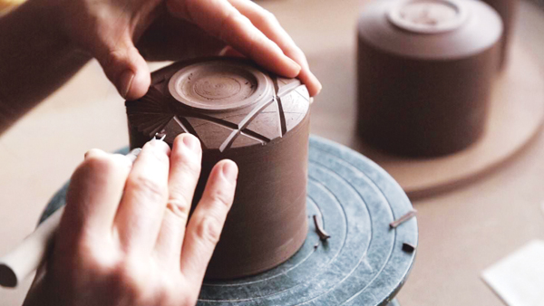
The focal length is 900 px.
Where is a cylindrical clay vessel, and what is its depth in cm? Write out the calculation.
Pixel: (246, 139)
Endpoints: (197, 60), (287, 257)
Span in pixels = sqrt((287 - 197)**2 + (257 - 60)**2) = 217 px
Physical span ~ 11.3 cm
Depth = focal length * physical span / span in pixels = 900 * 11.3 / 217 = 46.9 cm
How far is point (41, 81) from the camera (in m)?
0.61
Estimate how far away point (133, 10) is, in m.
0.53
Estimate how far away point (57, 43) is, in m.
0.57
